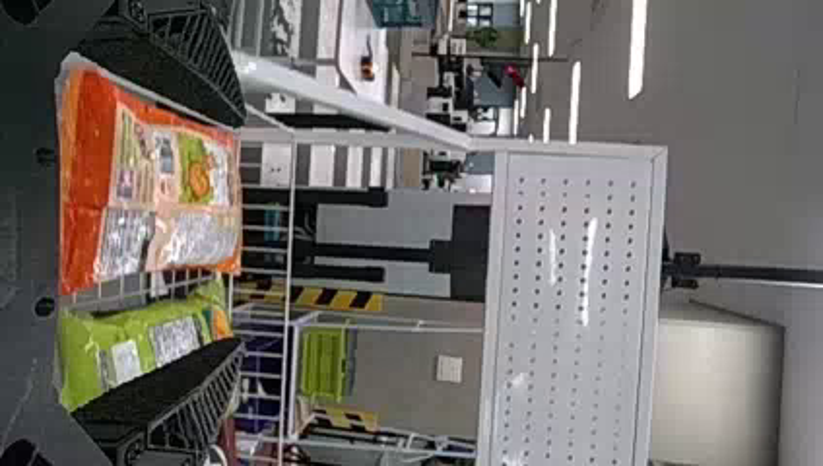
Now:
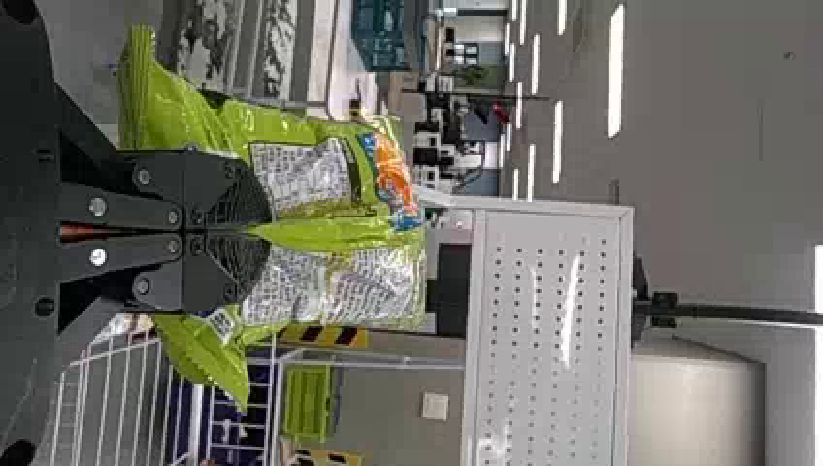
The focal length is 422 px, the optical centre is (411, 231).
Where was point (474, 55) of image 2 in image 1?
[488, 16]
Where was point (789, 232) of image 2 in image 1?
[819, 192]
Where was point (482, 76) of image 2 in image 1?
[496, 39]
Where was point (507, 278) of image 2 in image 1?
[529, 224]
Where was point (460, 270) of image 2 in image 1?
[475, 232]
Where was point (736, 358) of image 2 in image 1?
[755, 321]
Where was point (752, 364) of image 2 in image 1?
[771, 327]
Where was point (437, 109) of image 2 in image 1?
[450, 73]
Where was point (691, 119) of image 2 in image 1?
[718, 76]
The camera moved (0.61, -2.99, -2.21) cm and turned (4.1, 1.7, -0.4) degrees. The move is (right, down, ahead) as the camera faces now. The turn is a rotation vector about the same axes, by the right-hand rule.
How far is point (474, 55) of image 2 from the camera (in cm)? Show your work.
Same point in image 1: (488, 16)
Lens distortion: small
With the camera's turn undone = (488, 16) rotated by (-4.1, -1.7, 0.4) degrees = (474, 54)
Parallax in y = 54 - 55 = -1 px, too small to triangulate
Depth: about 809.9 cm
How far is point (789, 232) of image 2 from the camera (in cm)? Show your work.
Same point in image 1: (819, 192)
Lens distortion: small
With the camera's turn undone = (819, 192) rotated by (-4.1, -1.7, 0.4) degrees = (794, 226)
Parallax in y = 226 - 232 = -6 px, too small to triangulate
Depth: about 196.7 cm
